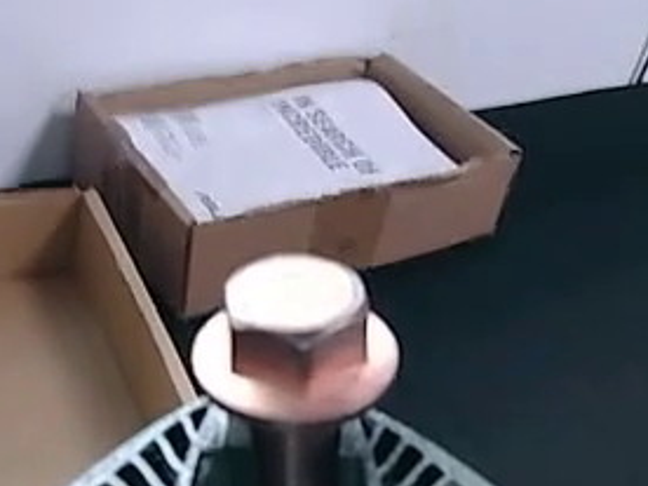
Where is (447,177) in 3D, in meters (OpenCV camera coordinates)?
(0.062, -0.033, 0.531)

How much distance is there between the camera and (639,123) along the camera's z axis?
0.736 m

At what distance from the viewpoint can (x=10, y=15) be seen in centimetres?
46.9

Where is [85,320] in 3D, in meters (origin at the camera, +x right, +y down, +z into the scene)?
(-0.097, 0.032, 0.439)

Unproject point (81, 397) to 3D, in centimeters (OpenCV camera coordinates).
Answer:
(-9.1, 5.8, 40.4)

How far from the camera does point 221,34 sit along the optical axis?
549 millimetres

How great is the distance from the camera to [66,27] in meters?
0.490

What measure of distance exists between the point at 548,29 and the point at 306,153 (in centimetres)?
25.4

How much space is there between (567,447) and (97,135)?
253mm

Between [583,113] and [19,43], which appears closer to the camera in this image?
[19,43]

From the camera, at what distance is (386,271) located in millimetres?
529

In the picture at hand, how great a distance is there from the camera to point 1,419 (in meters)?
0.386

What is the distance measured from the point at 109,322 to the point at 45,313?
0.088 ft

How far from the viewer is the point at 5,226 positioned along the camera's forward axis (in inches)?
17.27

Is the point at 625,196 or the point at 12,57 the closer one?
the point at 12,57

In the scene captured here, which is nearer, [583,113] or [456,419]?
[456,419]

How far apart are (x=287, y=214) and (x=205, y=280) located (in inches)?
1.84

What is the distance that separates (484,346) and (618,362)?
6.8 centimetres

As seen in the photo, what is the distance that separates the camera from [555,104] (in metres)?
0.732

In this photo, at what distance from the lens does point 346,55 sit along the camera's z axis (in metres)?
0.615

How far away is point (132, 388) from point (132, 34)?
18.7cm
